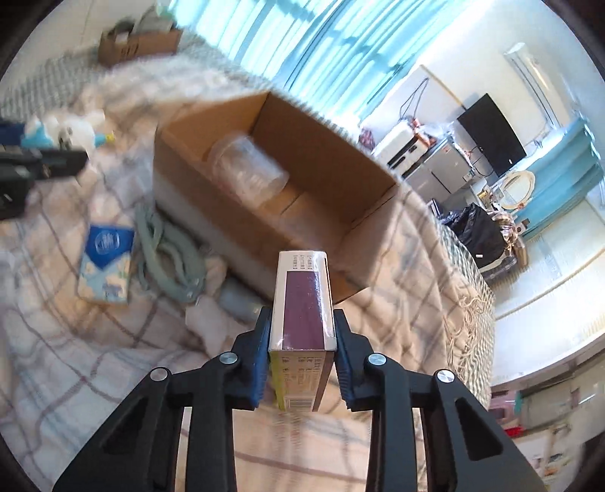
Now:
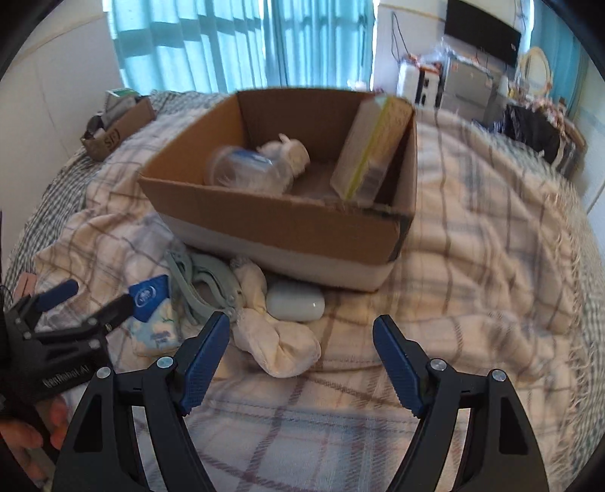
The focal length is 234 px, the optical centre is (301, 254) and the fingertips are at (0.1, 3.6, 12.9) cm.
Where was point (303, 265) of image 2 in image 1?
[259, 275]
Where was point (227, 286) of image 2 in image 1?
[194, 269]
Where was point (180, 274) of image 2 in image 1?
[147, 235]
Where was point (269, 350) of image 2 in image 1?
[217, 339]
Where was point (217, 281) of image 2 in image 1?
[183, 259]
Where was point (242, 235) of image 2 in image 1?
[220, 228]
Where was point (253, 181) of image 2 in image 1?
[245, 180]
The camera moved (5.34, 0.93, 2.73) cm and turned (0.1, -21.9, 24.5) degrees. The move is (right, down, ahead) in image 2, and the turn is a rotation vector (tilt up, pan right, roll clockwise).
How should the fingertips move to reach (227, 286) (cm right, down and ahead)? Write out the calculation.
Same point in image 1: (194, 269)
Lens distortion: small
With the camera's turn undone = (194, 269) rotated by (-0.1, 21.9, -24.5) degrees = (302, 290)
Shift in x = 302 - 227 = 75 px
Pixels from centre = 302 - 301 = 1 px
Depth = (focal length · move right - pixels from centre · move ahead) / shift = (234 · 5.34 - 1 · 2.73) / 75 = (1249.56 - 2.73) / 75 = 1246.83 / 75 = 16.6 cm
Right of the camera ≈ -5.6 cm
Down from the camera ≈ 2.4 cm
From the fingertips = (right, down, depth) - fingertips = (-5.6, 2.4, 16.6) - (0.1, 3.6, 12.9) = (-5.7, -1.2, 3.7) cm
Between the fingers? no
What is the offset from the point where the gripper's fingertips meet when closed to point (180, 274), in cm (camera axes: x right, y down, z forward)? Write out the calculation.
Same point in image 1: (147, 235)
Lens distortion: too large to triangulate
Estimated depth ≈ 20.3 cm
Right of the camera ≈ -11.7 cm
Down from the camera ≈ 1.9 cm
From the fingertips = (right, down, depth) - fingertips = (-11.7, 1.9, 20.3) - (0.1, 3.6, 12.9) = (-11.8, -1.7, 7.4) cm
Between the fingers? no
